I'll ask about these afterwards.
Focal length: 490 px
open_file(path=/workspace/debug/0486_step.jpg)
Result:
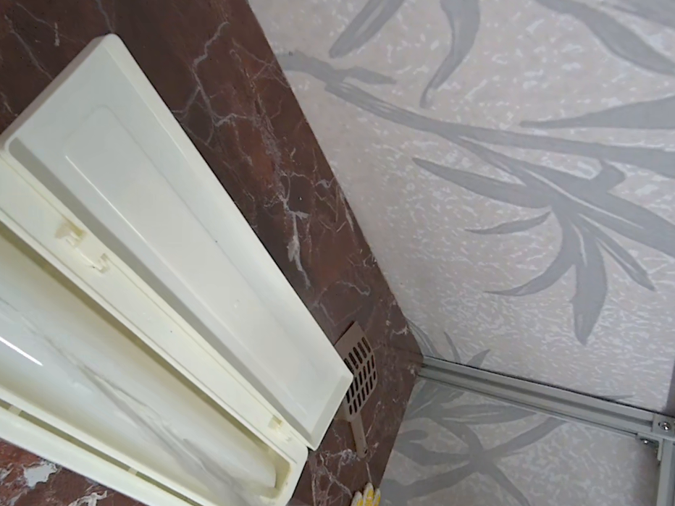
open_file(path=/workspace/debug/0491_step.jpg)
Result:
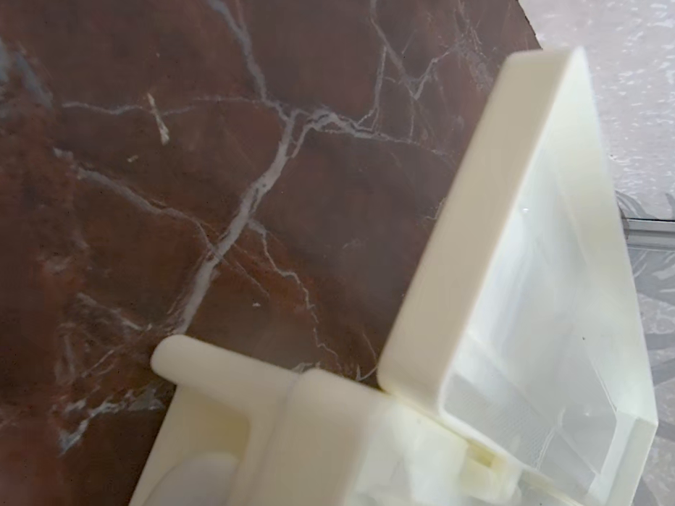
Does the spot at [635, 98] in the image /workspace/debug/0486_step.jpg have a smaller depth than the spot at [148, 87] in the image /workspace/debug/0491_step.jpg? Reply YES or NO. NO.
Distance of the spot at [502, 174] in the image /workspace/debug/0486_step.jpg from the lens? 19.9 inches.
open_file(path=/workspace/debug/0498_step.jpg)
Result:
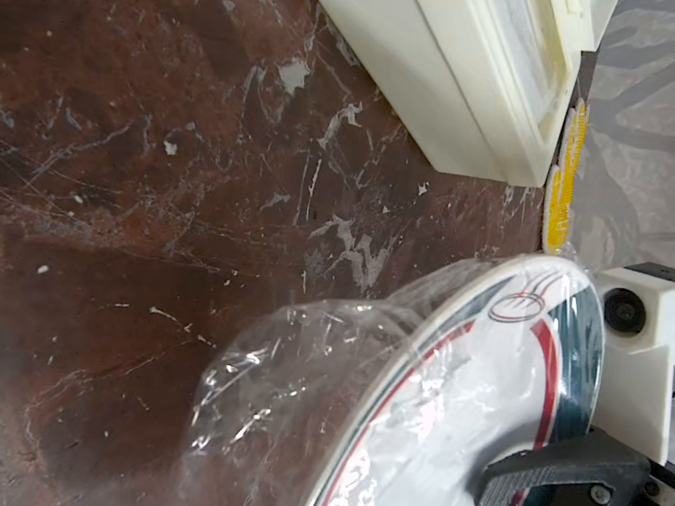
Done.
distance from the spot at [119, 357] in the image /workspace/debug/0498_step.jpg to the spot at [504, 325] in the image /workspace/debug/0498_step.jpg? 5.7 inches.
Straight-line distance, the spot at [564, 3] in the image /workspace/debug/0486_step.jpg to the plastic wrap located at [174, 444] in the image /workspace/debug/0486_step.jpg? 15.2 inches.
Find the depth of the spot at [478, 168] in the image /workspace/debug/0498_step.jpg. 13.3 inches.
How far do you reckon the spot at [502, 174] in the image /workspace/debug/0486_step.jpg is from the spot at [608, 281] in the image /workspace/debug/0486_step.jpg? 7.2 inches.
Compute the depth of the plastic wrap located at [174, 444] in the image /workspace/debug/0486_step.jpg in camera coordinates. 12.1 inches.
